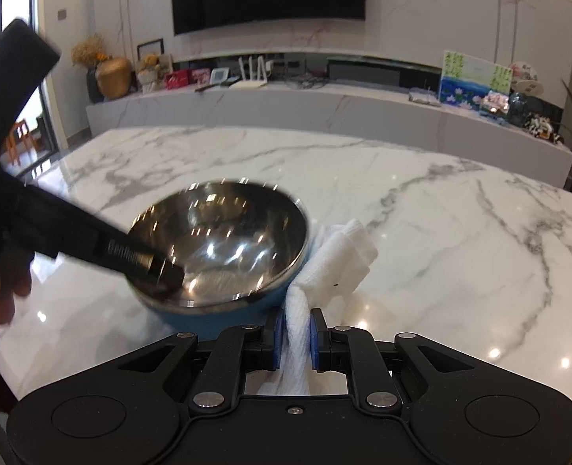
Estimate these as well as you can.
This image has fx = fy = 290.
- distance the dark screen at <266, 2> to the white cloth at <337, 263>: 1.672 m
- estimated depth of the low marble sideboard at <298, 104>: 1.398 m
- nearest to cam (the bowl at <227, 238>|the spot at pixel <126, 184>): the bowl at <227, 238>
